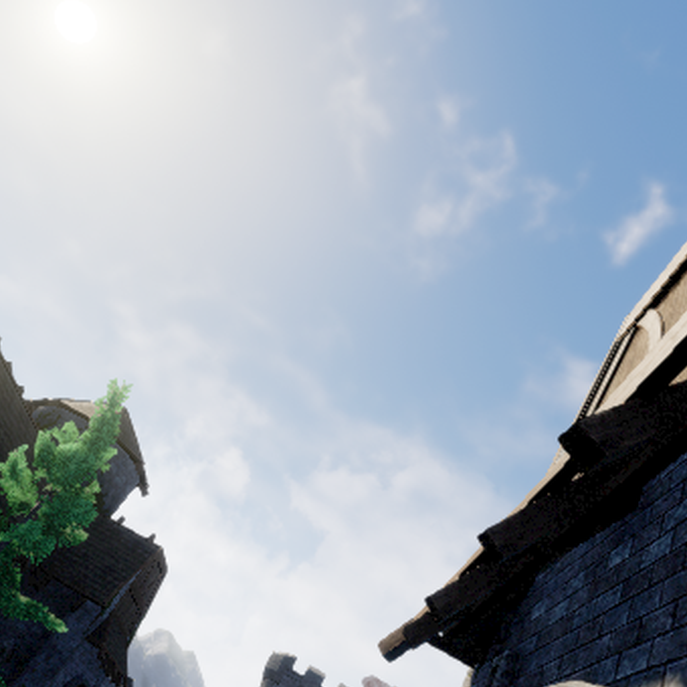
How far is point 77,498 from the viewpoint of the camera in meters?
16.9

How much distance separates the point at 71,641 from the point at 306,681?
88.7 ft

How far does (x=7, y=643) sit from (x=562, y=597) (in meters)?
22.9

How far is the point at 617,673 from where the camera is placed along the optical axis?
3.60m

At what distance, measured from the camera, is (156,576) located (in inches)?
1082

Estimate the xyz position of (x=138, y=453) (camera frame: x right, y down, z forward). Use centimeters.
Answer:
(-905, 503, 2878)

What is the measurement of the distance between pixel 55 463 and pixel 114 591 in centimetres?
950

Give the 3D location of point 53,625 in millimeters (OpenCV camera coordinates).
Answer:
(-6494, 6403, 14399)

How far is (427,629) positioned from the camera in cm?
556

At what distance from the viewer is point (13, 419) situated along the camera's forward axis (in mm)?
20047

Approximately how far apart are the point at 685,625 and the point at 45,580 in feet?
79.5

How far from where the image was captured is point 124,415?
99.8ft

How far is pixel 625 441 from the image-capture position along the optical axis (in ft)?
9.00

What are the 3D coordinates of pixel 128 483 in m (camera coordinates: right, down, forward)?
(-9.50, 6.37, 28.71)

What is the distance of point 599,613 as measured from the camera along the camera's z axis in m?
4.29

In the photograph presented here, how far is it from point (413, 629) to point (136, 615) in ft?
83.3

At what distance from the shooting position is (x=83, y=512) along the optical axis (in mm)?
15749
